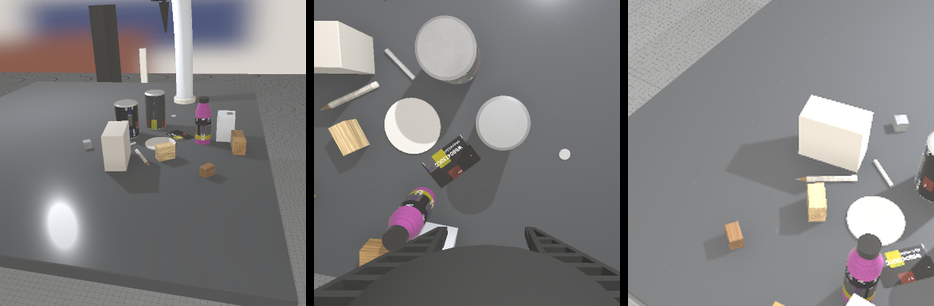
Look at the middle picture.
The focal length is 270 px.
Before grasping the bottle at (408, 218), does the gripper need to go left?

Yes

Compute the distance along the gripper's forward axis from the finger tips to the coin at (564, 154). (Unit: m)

~0.30 m

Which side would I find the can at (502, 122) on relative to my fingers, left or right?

Right

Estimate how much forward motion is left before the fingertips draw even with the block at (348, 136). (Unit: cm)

~27 cm

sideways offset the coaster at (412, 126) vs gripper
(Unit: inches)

5 in left

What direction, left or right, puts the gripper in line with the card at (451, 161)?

Left

